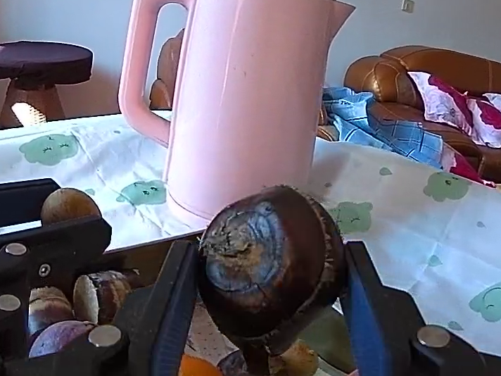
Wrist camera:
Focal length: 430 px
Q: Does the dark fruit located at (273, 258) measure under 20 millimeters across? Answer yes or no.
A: No
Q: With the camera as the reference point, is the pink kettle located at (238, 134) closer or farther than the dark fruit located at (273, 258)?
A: farther
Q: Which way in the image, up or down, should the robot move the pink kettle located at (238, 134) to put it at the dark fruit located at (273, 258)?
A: down
